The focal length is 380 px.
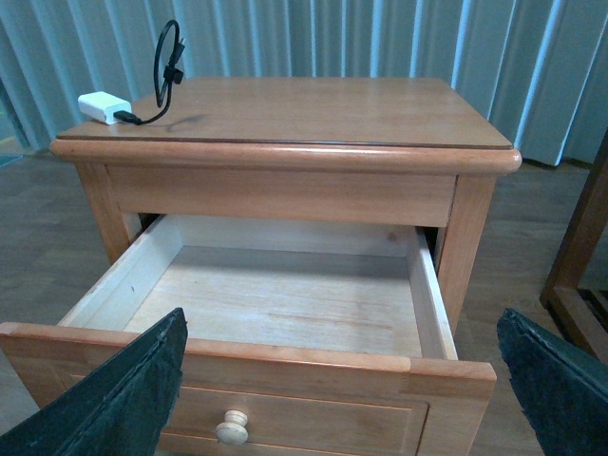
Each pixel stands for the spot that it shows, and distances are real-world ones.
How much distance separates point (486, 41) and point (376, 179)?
4.541ft

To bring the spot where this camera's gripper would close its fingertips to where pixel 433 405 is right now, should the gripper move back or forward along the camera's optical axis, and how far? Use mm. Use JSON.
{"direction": "forward", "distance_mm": 166}

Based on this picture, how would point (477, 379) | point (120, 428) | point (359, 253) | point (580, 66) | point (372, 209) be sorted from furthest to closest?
1. point (580, 66)
2. point (359, 253)
3. point (372, 209)
4. point (477, 379)
5. point (120, 428)

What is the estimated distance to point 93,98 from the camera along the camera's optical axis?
1.481ft

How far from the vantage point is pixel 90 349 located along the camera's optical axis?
28.7cm

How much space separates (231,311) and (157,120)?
248 mm

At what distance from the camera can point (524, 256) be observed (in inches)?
43.22

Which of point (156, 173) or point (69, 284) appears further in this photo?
point (69, 284)

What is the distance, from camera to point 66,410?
0.066m

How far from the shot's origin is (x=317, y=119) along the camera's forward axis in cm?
45.1

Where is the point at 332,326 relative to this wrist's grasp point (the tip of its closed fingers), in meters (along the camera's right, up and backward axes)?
(0.024, -0.085, -0.332)

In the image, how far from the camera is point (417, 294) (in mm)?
436

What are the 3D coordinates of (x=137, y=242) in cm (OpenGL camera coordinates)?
(-20.5, -1.3, -46.0)

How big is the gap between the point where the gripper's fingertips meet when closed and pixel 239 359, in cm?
18.9

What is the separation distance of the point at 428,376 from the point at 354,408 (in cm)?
6.3

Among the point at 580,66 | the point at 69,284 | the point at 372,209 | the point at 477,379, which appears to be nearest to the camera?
the point at 477,379

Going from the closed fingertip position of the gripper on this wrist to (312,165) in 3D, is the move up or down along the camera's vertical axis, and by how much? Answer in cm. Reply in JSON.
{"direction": "up", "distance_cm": 8.9}

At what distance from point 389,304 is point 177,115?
354 millimetres

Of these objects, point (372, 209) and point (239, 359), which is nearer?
point (239, 359)

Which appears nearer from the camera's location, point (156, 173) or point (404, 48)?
point (156, 173)

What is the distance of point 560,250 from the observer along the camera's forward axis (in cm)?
83.6

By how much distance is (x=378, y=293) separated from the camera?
0.478 meters

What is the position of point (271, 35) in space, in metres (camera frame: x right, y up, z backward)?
(-0.131, 0.770, -1.470)

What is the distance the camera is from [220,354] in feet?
0.882

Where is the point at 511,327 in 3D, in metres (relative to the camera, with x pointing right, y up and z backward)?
(0.051, -0.024, -0.093)

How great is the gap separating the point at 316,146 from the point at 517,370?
0.310m

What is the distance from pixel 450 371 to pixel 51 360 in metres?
0.305
